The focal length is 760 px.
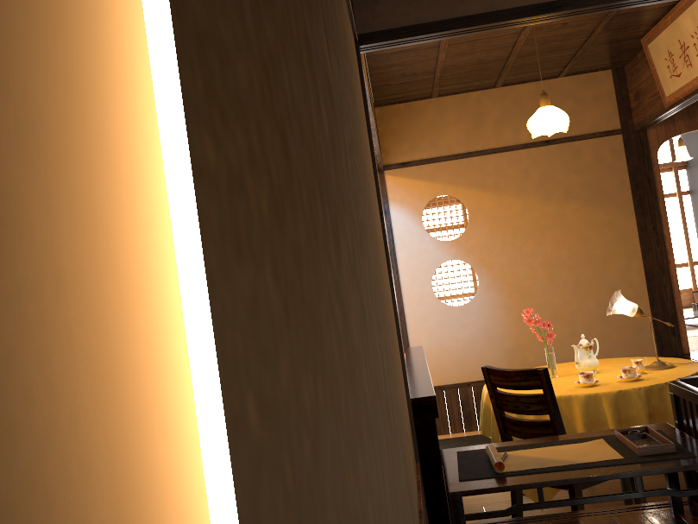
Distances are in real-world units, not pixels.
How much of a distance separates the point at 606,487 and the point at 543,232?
8.74 feet

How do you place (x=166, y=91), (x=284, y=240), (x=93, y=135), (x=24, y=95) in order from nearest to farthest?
1. (x=24, y=95)
2. (x=93, y=135)
3. (x=284, y=240)
4. (x=166, y=91)

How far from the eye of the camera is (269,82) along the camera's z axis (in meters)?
0.44

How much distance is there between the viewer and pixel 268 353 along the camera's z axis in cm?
32

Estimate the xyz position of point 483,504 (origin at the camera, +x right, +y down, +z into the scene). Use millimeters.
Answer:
(834, 1504, 4811)

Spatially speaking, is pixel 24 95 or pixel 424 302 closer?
pixel 24 95

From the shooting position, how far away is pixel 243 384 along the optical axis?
10.4 inches

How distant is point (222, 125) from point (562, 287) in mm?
6884

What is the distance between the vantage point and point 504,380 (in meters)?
3.83

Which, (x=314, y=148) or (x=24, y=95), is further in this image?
(x=314, y=148)

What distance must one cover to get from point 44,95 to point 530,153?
6.93 m

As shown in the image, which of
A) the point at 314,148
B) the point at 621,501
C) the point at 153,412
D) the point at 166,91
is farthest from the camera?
the point at 621,501

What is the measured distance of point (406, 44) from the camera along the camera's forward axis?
3205 mm

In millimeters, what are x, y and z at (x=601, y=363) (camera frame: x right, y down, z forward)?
(1710, 688, 5244)

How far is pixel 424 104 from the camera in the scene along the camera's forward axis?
6994 mm

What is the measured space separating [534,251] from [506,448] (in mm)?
4191

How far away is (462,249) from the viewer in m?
6.96

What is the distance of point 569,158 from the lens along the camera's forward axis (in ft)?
22.6

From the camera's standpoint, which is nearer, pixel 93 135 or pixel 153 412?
pixel 93 135

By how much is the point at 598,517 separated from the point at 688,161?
8980 mm

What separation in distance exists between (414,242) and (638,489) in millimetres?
4633

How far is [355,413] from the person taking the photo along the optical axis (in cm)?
69

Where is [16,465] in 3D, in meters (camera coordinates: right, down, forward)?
(-0.10, 0.06, 0.23)
